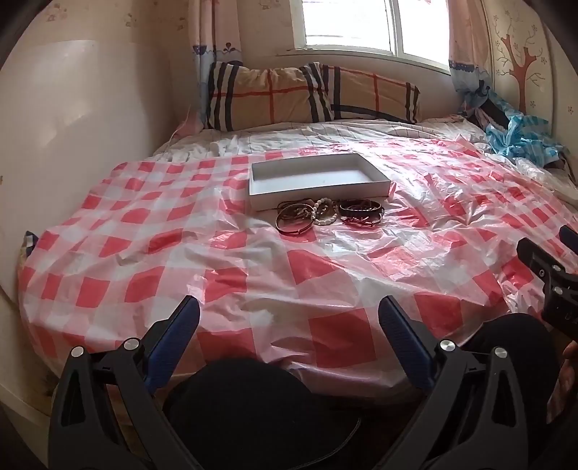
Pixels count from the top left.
Q1. Can you tell how far the spot at (158,82) is from the camera, in inches?
A1. 34 in

Q2. Can you tell how far the spot at (413,78) is from the camera, in inches?
A2. 38 in

Q3. Can you tell how far the spot at (191,317) is from the camera, in inches?
A3. 4 in

